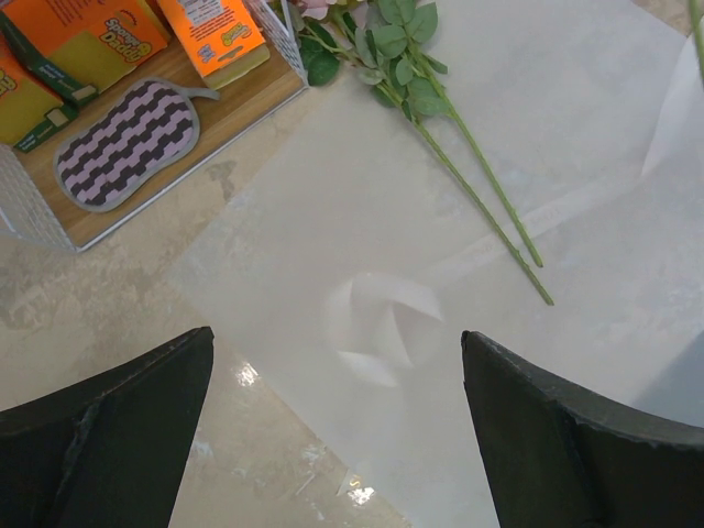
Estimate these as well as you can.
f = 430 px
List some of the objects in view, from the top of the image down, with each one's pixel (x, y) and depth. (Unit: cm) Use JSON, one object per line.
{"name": "orange snack box", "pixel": [221, 39], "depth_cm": 40.5}
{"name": "orange snack box", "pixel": [79, 50], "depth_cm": 39.5}
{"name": "purple checkered sleep mask", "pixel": [155, 123], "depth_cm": 42.6}
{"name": "white metal basket", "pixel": [24, 213], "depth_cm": 40.2}
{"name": "white wrapping paper sheet", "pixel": [351, 272], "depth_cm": 43.5}

